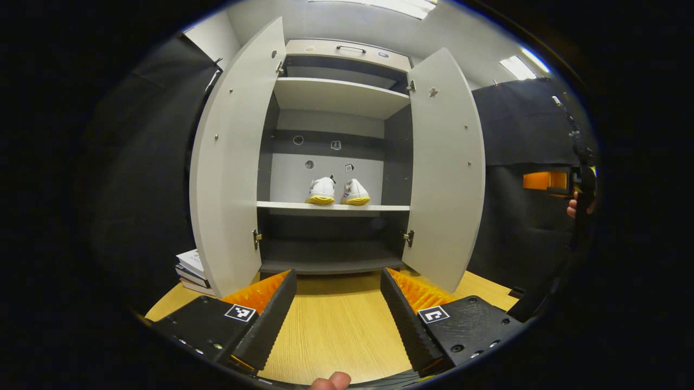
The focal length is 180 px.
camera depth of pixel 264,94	35 centimetres.
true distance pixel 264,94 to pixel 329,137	35 centimetres.
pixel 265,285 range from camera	11 centimetres.
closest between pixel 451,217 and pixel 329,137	Pixel 451,217.
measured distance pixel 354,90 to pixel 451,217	52 centimetres.
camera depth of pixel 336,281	55 centimetres.
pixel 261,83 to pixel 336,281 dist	72 centimetres.
